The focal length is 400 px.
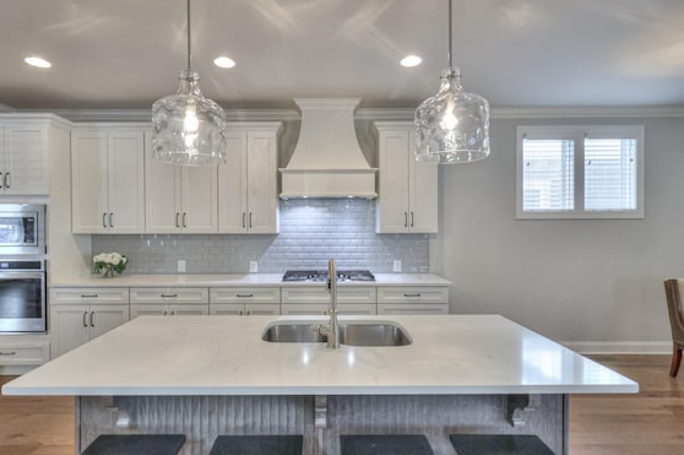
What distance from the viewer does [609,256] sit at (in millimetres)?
4332

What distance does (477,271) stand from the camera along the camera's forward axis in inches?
170

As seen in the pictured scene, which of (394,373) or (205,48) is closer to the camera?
(394,373)

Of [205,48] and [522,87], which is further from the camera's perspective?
[522,87]

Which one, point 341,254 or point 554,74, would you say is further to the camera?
point 341,254

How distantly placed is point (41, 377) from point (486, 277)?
12.8 feet

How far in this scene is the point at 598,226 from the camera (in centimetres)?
433

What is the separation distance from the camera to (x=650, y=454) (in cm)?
246

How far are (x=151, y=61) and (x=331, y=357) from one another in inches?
102

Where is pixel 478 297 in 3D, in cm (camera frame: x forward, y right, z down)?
(430, 143, 74)

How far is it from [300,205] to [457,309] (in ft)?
6.49

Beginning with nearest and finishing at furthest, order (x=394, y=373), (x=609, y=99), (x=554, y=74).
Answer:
(x=394, y=373) < (x=554, y=74) < (x=609, y=99)

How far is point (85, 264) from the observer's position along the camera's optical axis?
3998mm

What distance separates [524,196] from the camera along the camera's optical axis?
431 centimetres

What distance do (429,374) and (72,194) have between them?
3.81 meters

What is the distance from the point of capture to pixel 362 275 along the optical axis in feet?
12.7

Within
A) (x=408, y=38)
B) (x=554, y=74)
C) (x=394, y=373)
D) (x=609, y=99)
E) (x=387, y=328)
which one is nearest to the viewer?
(x=394, y=373)

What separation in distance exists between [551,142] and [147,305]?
427 centimetres

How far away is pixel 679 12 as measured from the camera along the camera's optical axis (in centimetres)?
244

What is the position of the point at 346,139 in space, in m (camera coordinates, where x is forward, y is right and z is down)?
(3.79, 0.04, -0.82)

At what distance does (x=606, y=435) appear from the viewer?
8.74 ft

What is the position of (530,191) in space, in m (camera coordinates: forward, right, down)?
(4.32, 1.97, -0.37)

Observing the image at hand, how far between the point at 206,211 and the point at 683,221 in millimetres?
4879
